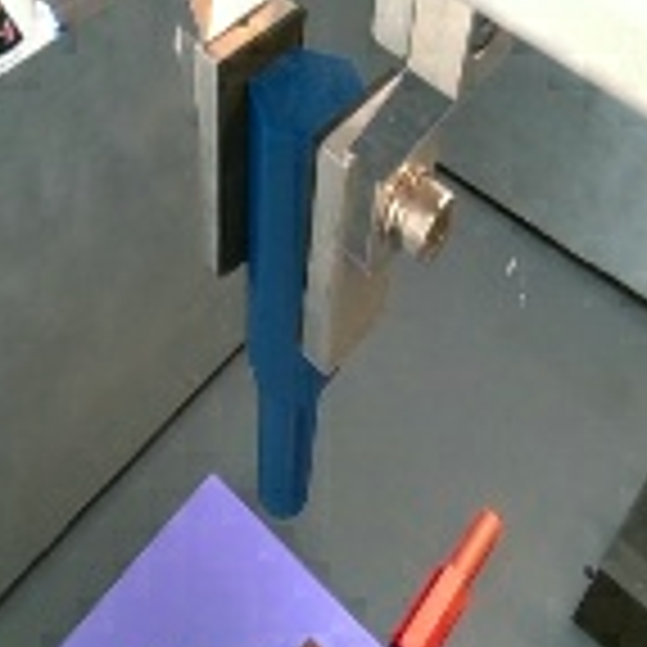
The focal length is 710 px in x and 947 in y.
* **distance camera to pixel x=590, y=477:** 51 centimetres.
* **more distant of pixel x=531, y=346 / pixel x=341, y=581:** Pixel x=531, y=346.
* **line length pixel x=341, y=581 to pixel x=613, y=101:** 38 centimetres.
